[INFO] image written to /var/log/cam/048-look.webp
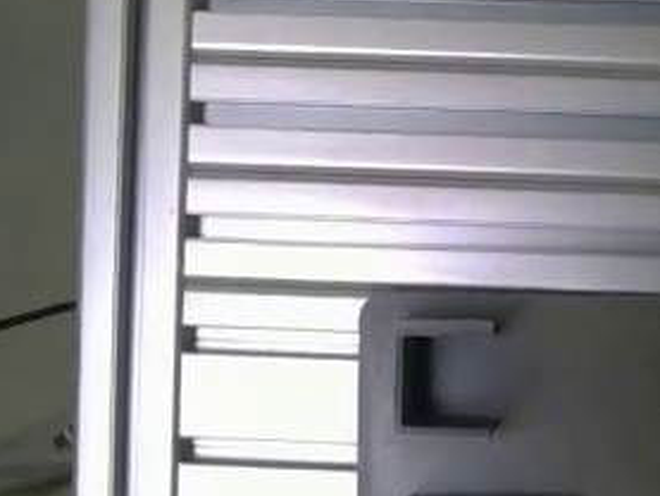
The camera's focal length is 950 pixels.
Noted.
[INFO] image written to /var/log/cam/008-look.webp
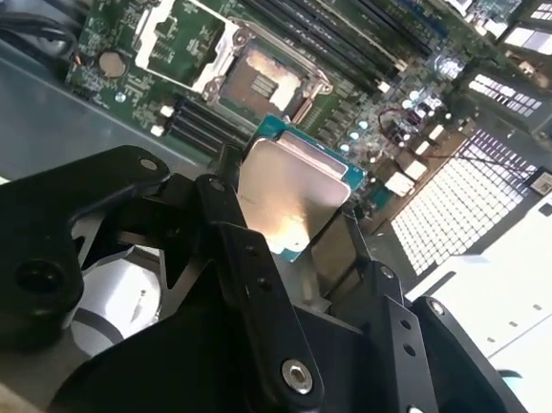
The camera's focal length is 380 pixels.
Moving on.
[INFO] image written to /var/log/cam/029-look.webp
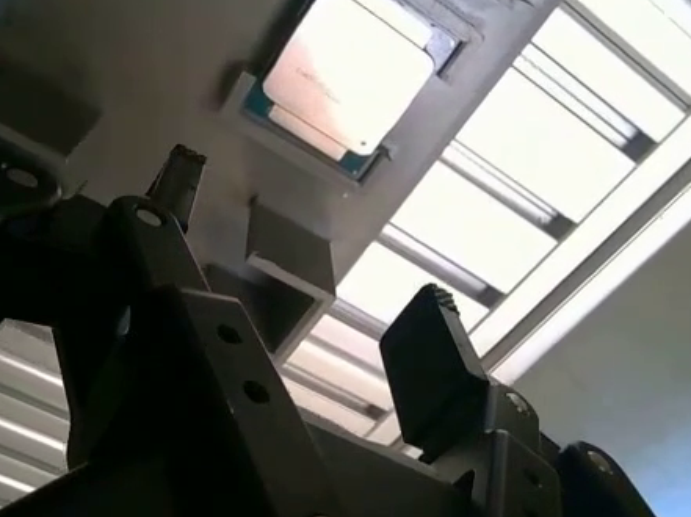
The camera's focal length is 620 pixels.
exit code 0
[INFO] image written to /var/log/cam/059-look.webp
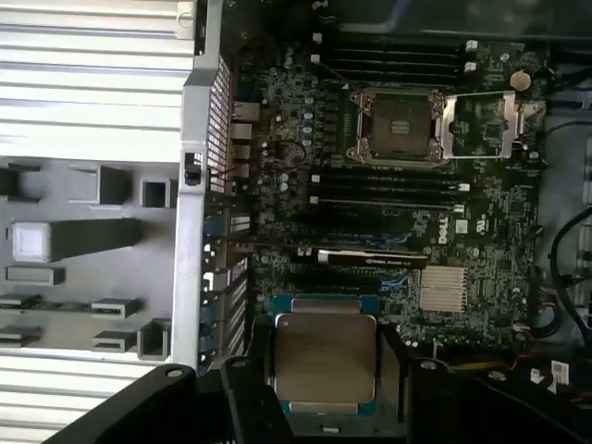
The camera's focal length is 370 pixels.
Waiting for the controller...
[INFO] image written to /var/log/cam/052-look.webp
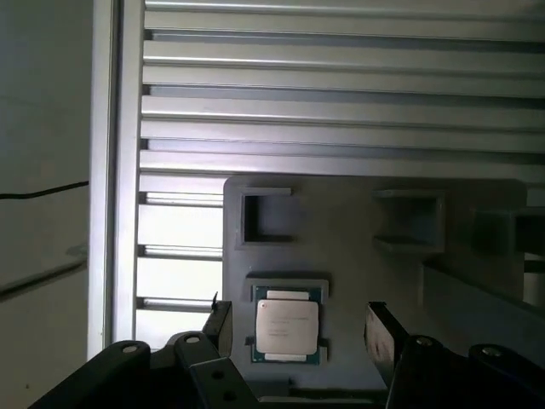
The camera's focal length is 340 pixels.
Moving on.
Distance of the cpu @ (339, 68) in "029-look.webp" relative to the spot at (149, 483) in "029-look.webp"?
The actual distance between the spot at (149, 483) in "029-look.webp" and the cpu @ (339, 68) in "029-look.webp" is close to 14.7 centimetres.
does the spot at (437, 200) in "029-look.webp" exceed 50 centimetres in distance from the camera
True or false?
False
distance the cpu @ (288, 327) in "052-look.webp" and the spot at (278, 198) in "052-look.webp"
The straight-line distance between the cpu @ (288, 327) in "052-look.webp" and the spot at (278, 198) in "052-look.webp" is 8.9 centimetres.
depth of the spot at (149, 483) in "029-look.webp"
The distance from the camera to the spot at (149, 483) in "029-look.webp" is 6.9 centimetres.
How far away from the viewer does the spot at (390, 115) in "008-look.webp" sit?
The spot at (390, 115) in "008-look.webp" appears at a camera distance of 33.9 centimetres.
